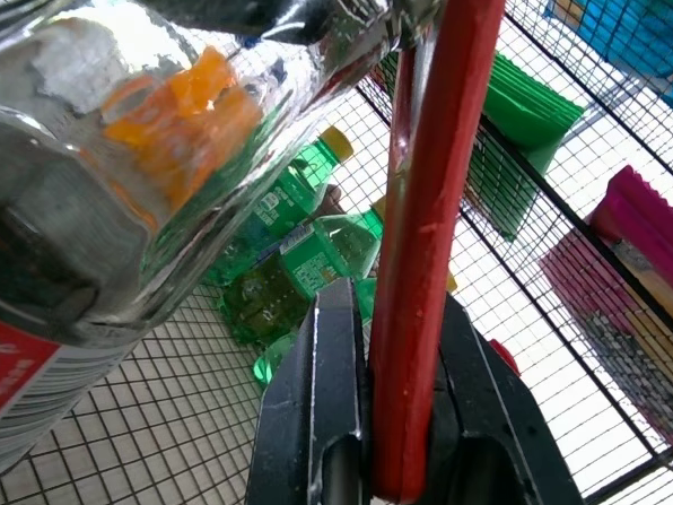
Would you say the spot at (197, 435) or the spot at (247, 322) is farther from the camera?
The spot at (247, 322)
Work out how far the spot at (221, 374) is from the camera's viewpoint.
30.4 centimetres
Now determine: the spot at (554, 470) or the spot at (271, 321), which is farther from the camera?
The spot at (271, 321)
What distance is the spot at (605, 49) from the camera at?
35.0 centimetres
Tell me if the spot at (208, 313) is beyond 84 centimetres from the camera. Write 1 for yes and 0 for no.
0
